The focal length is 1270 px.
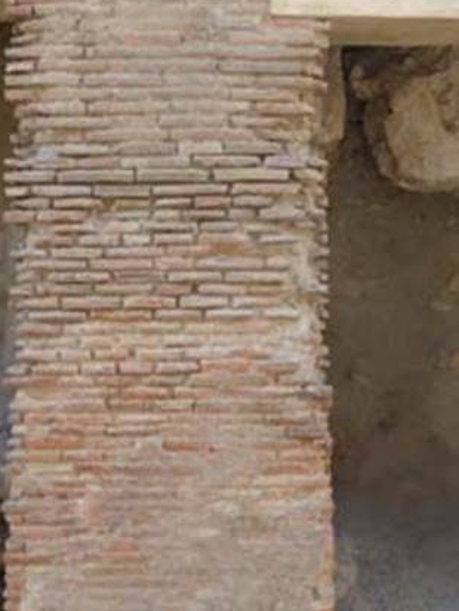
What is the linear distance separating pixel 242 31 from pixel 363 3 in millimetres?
574

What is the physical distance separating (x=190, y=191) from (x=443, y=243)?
2.36 m

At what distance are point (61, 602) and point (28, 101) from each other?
88.0 inches

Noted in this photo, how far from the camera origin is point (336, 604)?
615cm

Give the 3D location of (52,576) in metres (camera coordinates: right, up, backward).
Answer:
(-0.77, -1.18, -5.73)

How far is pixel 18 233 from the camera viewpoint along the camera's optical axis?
600 cm

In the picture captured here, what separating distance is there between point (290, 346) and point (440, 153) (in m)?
1.62

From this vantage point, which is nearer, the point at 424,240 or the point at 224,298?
the point at 224,298

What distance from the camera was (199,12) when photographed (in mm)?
5794

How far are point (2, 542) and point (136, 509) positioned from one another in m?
0.86

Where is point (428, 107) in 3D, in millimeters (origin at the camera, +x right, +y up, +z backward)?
(1062, 1060, -6712)

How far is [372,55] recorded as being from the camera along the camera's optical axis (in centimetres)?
701

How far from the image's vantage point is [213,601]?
568cm

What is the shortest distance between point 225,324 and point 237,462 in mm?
611

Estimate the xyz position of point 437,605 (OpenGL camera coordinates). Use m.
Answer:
(1.02, -1.48, -6.26)

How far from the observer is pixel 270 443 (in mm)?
5703

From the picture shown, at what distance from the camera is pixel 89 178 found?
575cm

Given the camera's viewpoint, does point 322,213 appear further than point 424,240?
No

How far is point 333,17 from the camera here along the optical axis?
5810 millimetres

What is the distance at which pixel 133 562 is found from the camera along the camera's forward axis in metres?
5.69

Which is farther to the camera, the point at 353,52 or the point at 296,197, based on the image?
the point at 353,52
